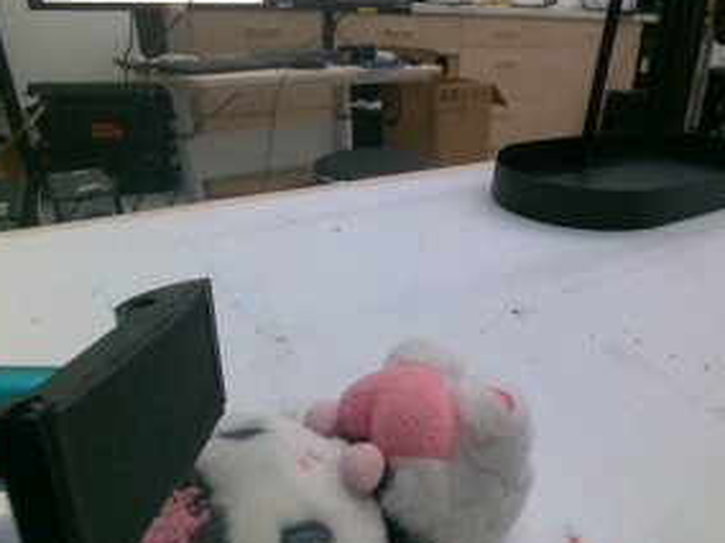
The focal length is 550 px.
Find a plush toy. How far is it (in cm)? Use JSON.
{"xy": [435, 424], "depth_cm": 12.5}
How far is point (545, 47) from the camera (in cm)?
272.0
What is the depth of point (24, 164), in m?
2.255
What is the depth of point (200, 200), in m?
1.712
